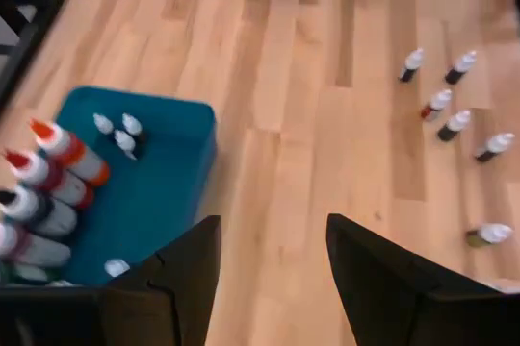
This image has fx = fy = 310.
> Would the orange-capped food coloring bottle @ (58, 140) go between two walls 0.7 inches apart?
no
> At what distance from the camera does the orange-capped food coloring bottle @ (58, 140) appear? A rough figure will do.
12 inches
> What would the orange-capped food coloring bottle @ (58, 140) measure tip to tip? A rough figure will do.
4 inches
> Tell me the distance from the viewpoint to the teal tray @ (142, 211). A rough figure will do.
15 inches
